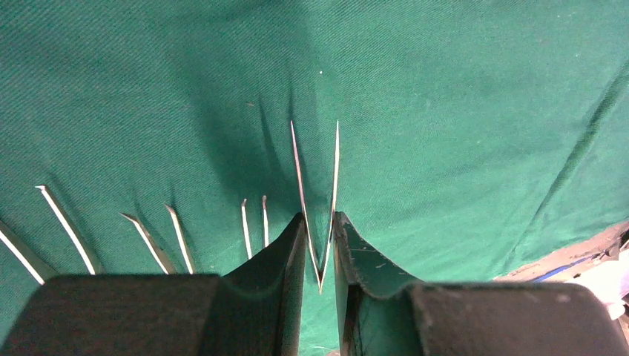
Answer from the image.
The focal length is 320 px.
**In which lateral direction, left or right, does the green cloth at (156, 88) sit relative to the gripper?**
left

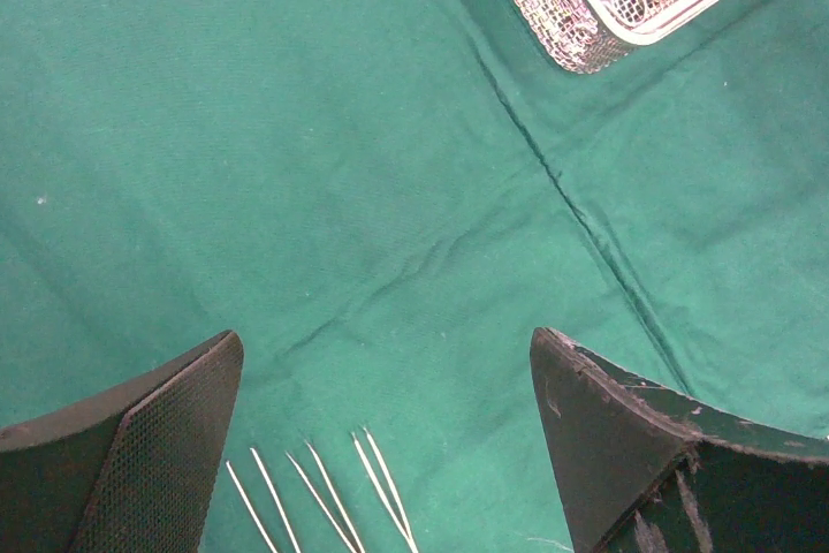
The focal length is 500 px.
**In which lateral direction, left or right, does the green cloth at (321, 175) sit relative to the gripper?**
left

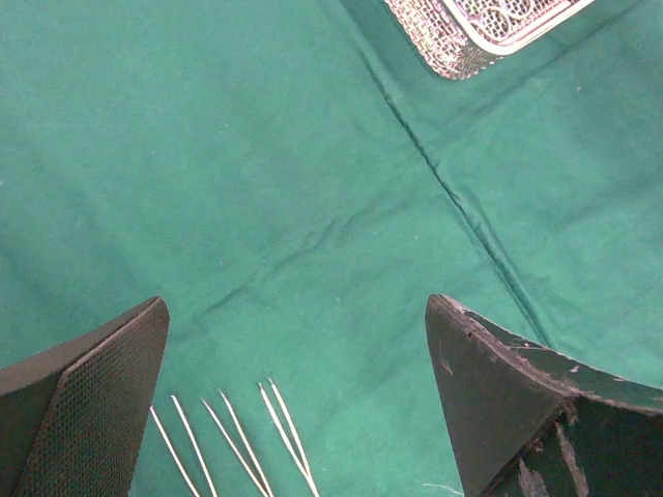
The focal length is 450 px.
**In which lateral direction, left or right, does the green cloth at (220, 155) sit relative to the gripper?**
left

